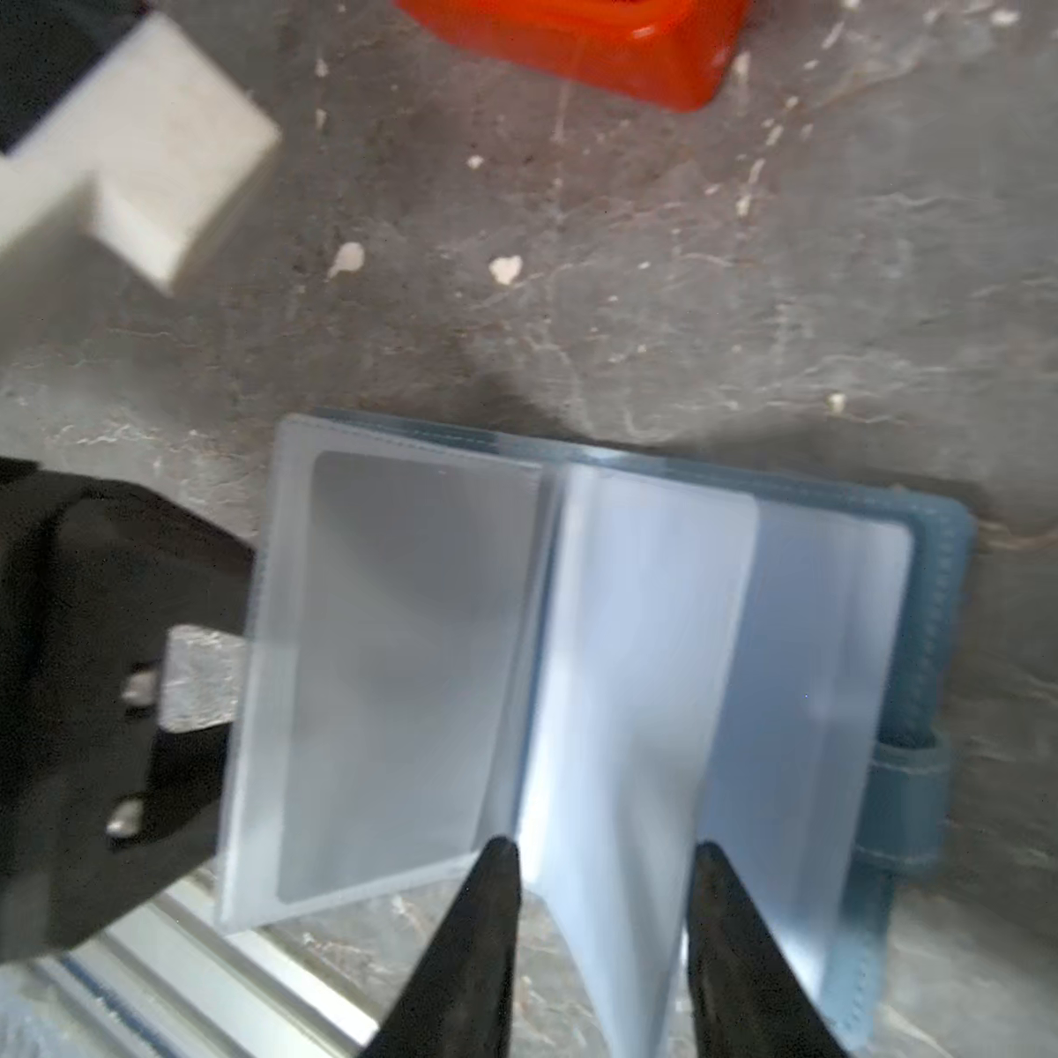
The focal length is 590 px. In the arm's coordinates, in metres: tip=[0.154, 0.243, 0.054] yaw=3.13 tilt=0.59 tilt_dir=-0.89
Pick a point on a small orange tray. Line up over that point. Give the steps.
Small orange tray: at (649, 49)
Going straight down, the gripper lands at: (674, 759)
Offset right in the picture: about 0.005 m (as if seen from straight overhead; perspective puts the point's pixel left of the landing spot)
Offset up in the picture: about 0.127 m
Picture right, in the arm's axes = (cos(yaw), sin(yaw)) = (cos(3.13), sin(3.13)) = (-1.000, 0.012)
Picture up, in the arm's axes = (-sin(yaw), cos(yaw)) = (-0.012, -1.000)
Move = offset right * picture right + offset up * picture up = 0.005 * (-1.000, 0.012) + 0.127 * (-0.012, -1.000) = (-0.007, -0.127) m
Goal = tip + move = (0.154, 0.243) + (-0.007, -0.127) = (0.147, 0.116) m
Distance to move = sqrt((-0.007)^2 + (-0.127)^2) = 0.127 m
Lined up before moving (within 0.02 m)? 0.127 >= 0.02, so no
